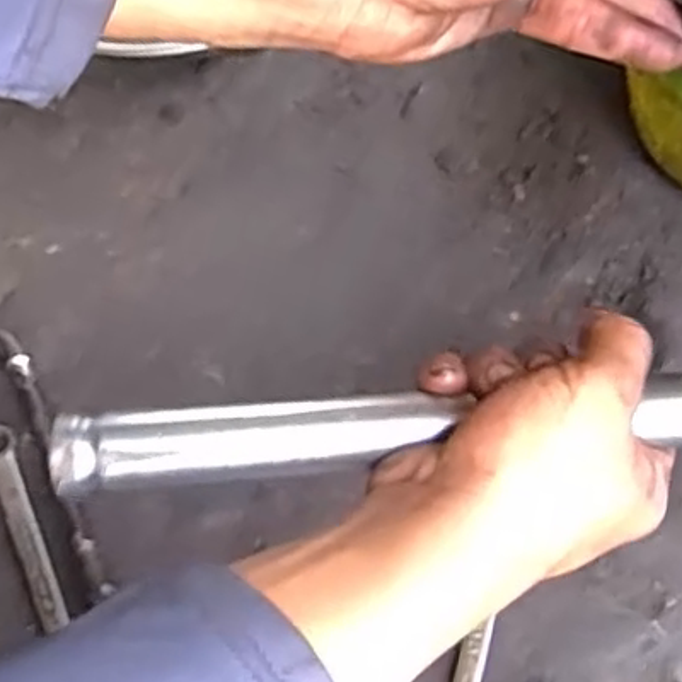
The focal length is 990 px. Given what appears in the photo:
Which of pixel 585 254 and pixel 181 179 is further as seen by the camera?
pixel 181 179

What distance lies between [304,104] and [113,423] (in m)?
0.271

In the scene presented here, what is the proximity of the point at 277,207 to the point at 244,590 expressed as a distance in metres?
0.267

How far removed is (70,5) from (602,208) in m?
0.295

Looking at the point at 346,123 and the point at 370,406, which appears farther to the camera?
the point at 346,123

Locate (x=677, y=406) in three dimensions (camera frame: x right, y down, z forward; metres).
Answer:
(0.116, 0.022, 0.329)

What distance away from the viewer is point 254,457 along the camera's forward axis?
315 mm

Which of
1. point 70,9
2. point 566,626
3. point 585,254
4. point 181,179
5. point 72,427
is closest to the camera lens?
point 70,9

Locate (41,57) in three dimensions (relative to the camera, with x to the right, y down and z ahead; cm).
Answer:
(-7.5, -7.1, 26.2)

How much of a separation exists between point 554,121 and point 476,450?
276mm

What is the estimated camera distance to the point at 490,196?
1.590 ft

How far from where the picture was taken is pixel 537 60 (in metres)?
0.531

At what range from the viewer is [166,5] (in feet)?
0.854

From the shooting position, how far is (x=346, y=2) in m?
0.268

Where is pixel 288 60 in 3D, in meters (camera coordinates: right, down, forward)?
(-0.027, -0.150, 0.544)

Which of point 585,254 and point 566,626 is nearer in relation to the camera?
point 566,626

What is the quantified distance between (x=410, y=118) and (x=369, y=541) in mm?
303

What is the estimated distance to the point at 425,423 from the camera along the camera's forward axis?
0.321 m

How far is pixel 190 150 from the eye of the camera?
0.525 m

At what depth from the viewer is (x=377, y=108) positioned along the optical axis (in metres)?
0.525

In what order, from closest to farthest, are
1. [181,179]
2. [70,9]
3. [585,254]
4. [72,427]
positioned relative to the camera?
[70,9], [72,427], [585,254], [181,179]

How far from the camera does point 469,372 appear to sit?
32.0 centimetres
